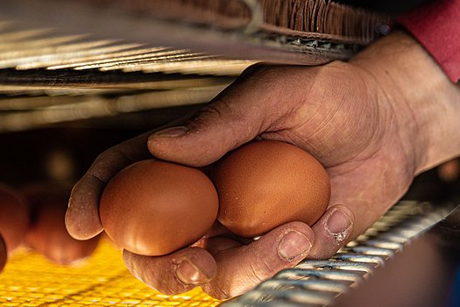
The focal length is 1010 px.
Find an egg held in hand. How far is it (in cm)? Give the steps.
Location: (158, 207)
Opposite edges: (100, 214), (216, 199)
Apparent size = √((216 - 100)² + (214 - 199)²) = 117 px
Actual size ≈ 5.2 cm
Distance = focal length × actual size / apparent size = 1010 × 5.2 / 117 = 44.9 cm
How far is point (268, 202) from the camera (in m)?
0.463
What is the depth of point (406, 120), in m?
0.563
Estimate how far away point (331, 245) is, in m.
0.479
